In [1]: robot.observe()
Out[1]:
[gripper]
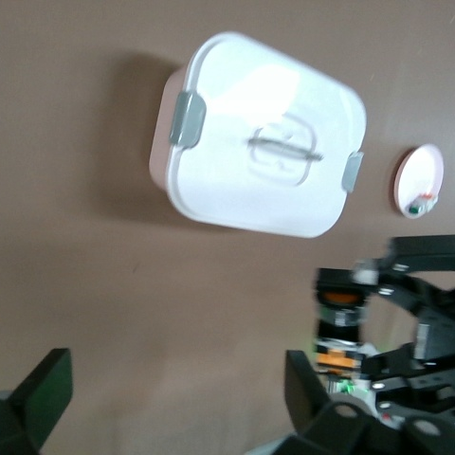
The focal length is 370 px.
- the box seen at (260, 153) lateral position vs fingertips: 9.1 centimetres right.
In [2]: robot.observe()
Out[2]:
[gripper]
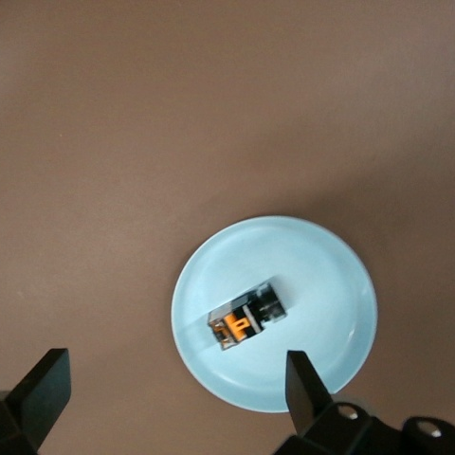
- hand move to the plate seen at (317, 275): 11.7 centimetres right / 0.6 centimetres up / 17.6 centimetres forward.
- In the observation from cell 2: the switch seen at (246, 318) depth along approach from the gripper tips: 15.3 centimetres.
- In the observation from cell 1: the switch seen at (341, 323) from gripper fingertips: 14.5 centimetres.
